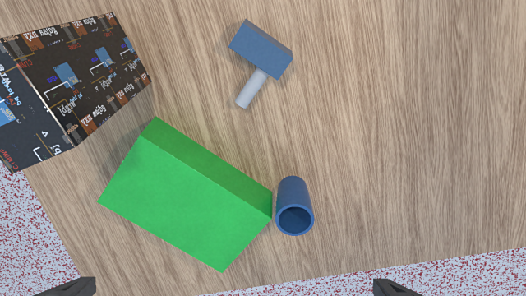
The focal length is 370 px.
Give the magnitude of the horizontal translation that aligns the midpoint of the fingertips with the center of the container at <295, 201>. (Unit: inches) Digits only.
7.3
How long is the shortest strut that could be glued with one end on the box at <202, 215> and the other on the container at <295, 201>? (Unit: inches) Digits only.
0.2
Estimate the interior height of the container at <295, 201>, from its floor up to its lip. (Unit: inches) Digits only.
2.9
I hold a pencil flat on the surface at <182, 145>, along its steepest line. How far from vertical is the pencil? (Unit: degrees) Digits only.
0
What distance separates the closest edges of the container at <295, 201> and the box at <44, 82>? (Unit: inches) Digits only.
8.7
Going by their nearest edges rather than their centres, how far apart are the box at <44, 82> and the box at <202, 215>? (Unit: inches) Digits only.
1.7
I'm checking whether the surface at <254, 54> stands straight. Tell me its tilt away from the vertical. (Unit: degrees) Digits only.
90
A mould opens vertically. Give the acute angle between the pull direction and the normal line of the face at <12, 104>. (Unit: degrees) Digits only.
0
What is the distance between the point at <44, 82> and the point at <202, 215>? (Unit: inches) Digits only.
10.2
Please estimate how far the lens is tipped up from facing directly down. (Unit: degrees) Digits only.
25
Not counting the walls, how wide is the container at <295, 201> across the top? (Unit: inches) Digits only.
1.6
